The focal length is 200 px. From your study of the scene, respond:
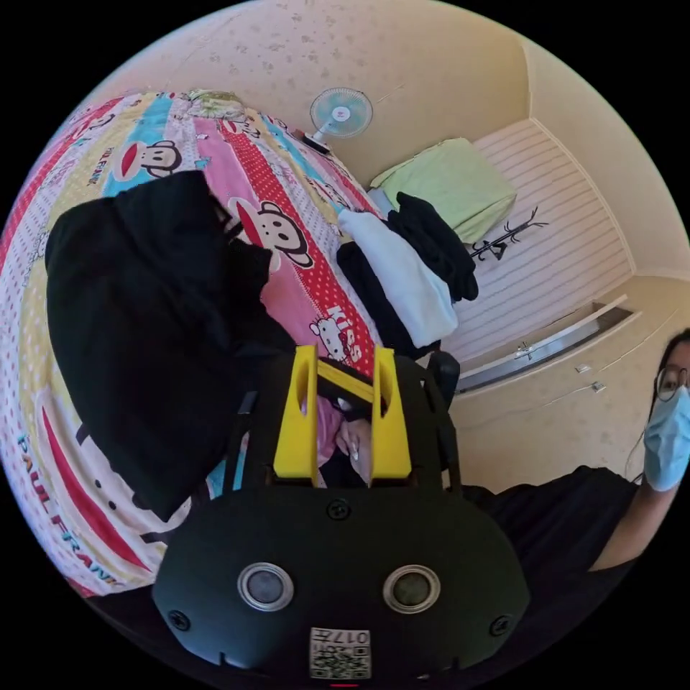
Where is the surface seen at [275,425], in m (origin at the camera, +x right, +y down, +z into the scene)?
(-0.028, 0.029, 0.075)

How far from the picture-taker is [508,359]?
1.35m

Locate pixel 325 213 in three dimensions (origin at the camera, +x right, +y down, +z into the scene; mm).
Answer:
(-64, -414, 528)

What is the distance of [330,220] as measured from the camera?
528 millimetres

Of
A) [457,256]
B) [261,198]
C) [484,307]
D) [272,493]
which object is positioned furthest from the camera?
[484,307]

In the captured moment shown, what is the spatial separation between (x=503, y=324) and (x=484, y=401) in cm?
113.1

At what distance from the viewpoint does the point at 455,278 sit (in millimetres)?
507

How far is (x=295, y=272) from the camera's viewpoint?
34.1cm

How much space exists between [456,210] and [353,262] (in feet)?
5.71

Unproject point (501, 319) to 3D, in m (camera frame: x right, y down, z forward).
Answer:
(1.706, -0.354, 1.849)

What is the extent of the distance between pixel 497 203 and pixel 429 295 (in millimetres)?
1863

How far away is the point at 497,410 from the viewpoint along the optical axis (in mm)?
1119

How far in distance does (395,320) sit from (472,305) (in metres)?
2.07

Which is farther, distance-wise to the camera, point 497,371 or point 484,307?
point 484,307

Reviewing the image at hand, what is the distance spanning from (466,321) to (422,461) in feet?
8.10

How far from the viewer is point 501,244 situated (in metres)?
1.47

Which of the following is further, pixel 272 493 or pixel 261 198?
pixel 261 198

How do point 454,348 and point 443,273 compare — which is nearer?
point 443,273

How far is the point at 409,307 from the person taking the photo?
1.285 feet

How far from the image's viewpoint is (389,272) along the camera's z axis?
392 millimetres

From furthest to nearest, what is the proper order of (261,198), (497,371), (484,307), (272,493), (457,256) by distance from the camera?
(484,307)
(497,371)
(457,256)
(261,198)
(272,493)

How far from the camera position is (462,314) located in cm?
208.6
